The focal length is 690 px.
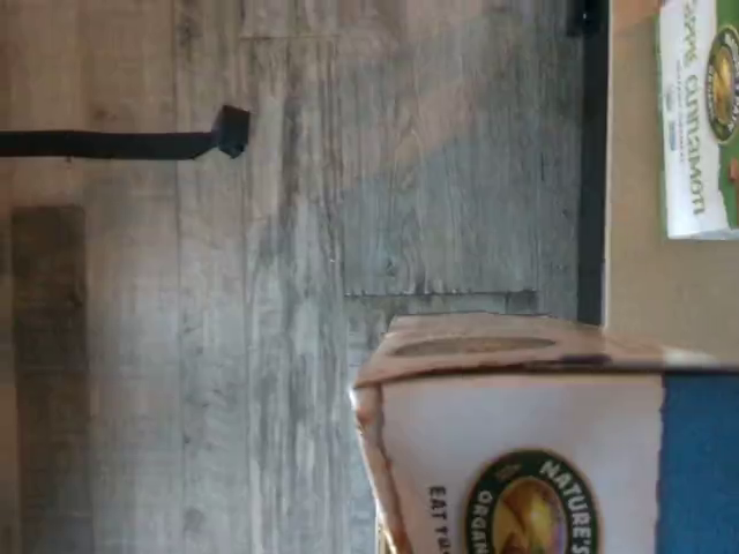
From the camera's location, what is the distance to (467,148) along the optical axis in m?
0.474

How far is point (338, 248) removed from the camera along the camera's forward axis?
48.0 cm

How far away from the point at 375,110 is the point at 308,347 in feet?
0.558

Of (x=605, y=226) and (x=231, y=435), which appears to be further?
(x=231, y=435)

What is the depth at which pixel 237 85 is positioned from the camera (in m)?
0.486

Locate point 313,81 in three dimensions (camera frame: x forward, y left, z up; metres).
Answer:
(0.481, 0.045, 0.143)

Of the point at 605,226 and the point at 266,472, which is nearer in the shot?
the point at 605,226

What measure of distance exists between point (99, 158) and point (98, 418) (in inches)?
7.20

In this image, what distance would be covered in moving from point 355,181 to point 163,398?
0.203 metres

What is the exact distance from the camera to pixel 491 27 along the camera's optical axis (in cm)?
47.3

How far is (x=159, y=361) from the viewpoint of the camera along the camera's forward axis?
0.491 meters

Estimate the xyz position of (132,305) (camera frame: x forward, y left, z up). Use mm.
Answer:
(492, 174, -11)

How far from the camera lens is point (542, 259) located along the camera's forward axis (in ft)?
1.548

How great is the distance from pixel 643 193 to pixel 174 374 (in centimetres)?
32.8

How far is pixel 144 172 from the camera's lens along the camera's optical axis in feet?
1.610

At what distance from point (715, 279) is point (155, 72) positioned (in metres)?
0.386

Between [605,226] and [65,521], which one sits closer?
[605,226]

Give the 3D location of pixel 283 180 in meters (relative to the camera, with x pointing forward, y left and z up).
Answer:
(0.483, 0.067, 0.076)

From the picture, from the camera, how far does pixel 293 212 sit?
0.482 m

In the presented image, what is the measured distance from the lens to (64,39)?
49.5cm

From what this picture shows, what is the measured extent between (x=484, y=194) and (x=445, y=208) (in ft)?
0.092
